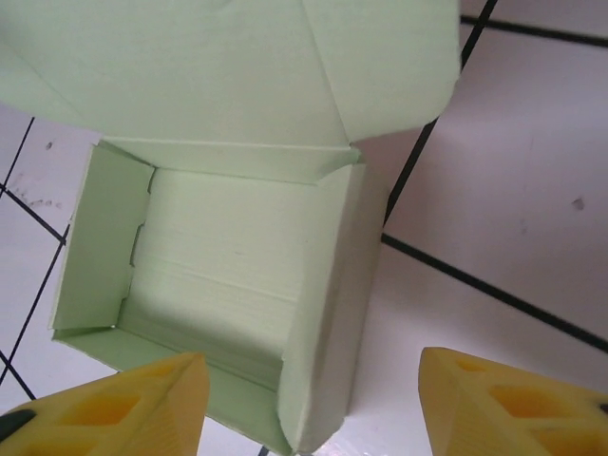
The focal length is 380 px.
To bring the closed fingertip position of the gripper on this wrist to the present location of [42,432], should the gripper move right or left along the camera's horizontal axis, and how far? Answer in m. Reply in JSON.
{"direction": "left", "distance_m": 0.044}

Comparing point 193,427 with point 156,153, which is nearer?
point 193,427

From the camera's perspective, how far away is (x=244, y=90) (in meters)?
0.125

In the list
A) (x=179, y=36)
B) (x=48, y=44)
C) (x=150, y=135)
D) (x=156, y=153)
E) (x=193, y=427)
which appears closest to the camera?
(x=193, y=427)

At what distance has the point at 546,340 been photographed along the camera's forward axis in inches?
5.21

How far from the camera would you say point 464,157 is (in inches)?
6.04

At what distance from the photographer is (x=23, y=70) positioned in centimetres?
16.0

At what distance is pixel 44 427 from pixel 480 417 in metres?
0.071

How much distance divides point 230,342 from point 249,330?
0.013 meters

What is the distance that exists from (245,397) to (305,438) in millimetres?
49

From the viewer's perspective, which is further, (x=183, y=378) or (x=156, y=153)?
(x=156, y=153)

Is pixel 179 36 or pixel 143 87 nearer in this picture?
pixel 179 36

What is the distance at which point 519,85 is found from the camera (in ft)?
0.486

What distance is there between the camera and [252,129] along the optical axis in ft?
0.471

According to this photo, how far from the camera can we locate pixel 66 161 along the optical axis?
274 millimetres

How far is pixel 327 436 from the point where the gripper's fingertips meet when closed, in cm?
6.2

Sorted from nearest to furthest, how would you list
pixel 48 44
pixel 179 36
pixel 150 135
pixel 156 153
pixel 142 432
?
pixel 142 432
pixel 179 36
pixel 48 44
pixel 150 135
pixel 156 153

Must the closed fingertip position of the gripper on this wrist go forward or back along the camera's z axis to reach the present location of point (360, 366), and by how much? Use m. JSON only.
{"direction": "forward", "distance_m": 0.067}

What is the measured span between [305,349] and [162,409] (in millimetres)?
65

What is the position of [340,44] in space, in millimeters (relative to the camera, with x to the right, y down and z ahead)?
(9, -47, 94)

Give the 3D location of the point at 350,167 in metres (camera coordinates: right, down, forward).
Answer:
(0.016, -0.022, 0.129)

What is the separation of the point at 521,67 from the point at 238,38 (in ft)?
0.375

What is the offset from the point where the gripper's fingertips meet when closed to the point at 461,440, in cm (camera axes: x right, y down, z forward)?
(2.7, 0.5, -2.3)

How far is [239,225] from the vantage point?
0.197 meters

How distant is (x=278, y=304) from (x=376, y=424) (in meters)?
0.067

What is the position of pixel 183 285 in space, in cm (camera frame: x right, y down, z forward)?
(-6.6, 3.0, 20.8)

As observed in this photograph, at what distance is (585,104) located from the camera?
137 mm
